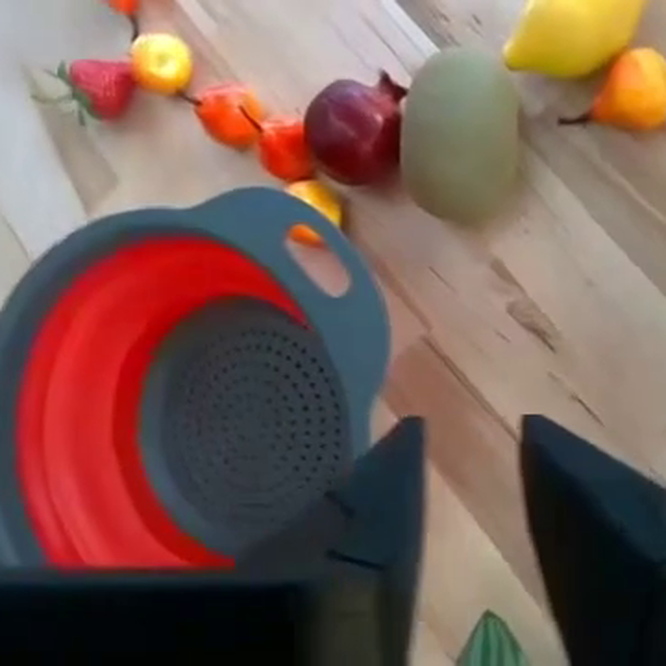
the green-brown oval fruit seen at x=459, y=126 aperture needed	48 mm
the green-brown oval fruit seen at x=459, y=126 tip-to-tip length	70 mm
